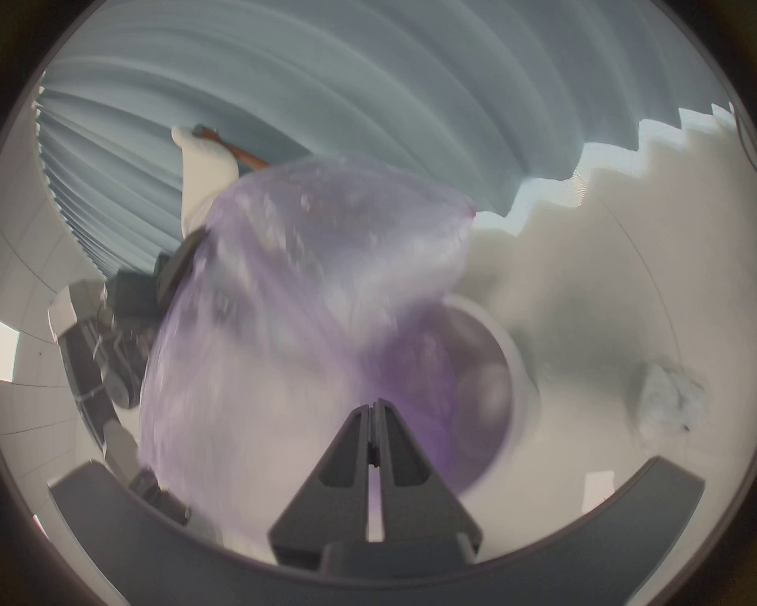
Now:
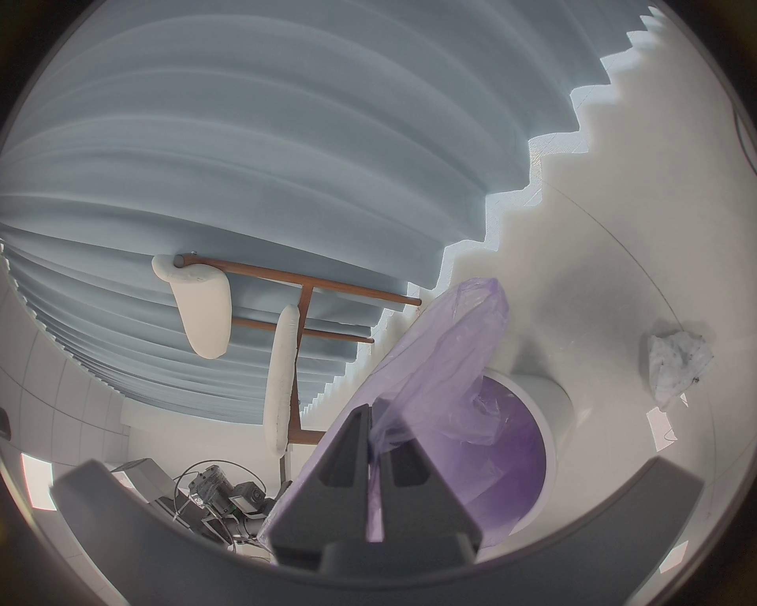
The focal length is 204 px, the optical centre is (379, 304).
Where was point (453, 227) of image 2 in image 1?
[482, 191]
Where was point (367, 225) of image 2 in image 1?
[394, 158]
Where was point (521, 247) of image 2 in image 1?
[543, 236]
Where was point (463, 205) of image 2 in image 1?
[498, 172]
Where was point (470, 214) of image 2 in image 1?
[503, 184]
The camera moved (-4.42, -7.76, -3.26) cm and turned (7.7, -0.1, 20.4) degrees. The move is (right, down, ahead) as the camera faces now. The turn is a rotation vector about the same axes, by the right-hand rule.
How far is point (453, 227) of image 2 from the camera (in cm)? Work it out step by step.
In image 1: (482, 191)
Lens distortion: too large to triangulate
Depth by eye ~ 46.5 cm
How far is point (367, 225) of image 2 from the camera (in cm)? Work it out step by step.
In image 1: (394, 158)
Lens distortion: too large to triangulate
Depth by eye ~ 49.6 cm
